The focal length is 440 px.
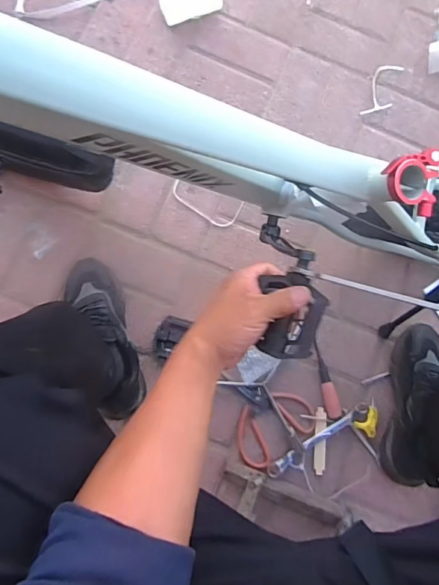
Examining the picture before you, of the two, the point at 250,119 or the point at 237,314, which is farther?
the point at 237,314

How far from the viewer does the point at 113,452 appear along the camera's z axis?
1.279ft

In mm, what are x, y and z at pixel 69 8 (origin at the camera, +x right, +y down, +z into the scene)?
(-301, -572, 844)

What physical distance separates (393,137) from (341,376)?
19.62 inches

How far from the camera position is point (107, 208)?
0.84 m

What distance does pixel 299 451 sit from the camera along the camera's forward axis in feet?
2.62

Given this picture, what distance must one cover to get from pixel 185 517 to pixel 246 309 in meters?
0.18

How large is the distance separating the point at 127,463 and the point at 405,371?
589 mm

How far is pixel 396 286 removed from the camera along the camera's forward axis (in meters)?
0.87

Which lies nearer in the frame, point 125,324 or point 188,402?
point 188,402

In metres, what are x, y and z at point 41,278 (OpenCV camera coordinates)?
(-0.325, -0.030, 0.825)

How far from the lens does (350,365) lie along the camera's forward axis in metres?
0.84

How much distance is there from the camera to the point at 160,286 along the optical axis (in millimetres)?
818

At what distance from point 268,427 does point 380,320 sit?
0.30 meters

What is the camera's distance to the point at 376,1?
87.7cm

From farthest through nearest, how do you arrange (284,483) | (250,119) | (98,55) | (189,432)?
(284,483), (189,432), (250,119), (98,55)

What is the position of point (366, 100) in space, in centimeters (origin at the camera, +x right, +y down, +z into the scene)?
(31.0, -40.3, 86.3)

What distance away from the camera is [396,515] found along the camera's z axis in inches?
32.08

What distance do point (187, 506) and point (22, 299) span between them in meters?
0.57

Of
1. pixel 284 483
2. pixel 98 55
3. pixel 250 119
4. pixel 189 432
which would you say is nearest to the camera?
pixel 98 55

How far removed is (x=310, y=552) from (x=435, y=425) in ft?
1.16

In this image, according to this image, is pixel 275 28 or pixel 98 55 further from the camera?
pixel 275 28

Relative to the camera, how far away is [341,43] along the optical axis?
0.87 m
